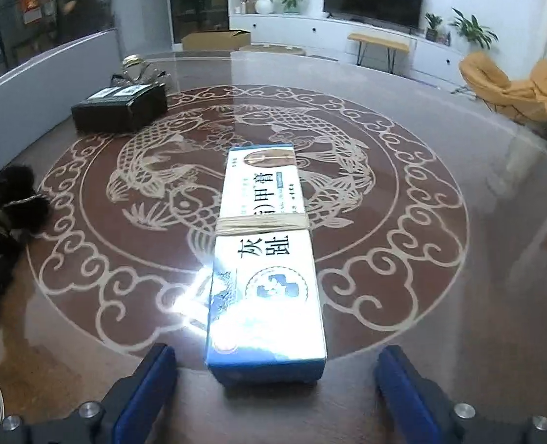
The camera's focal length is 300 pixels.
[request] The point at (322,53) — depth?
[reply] Its depth is about 242.1 cm.
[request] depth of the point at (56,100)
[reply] It's 29.7 cm away.
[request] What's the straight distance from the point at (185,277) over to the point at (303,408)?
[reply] About 8.4 cm apart.
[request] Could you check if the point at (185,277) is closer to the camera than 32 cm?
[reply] yes
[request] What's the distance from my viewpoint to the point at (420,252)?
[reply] I'd estimate 15.7 cm.
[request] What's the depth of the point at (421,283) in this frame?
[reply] It's 14.1 cm away.
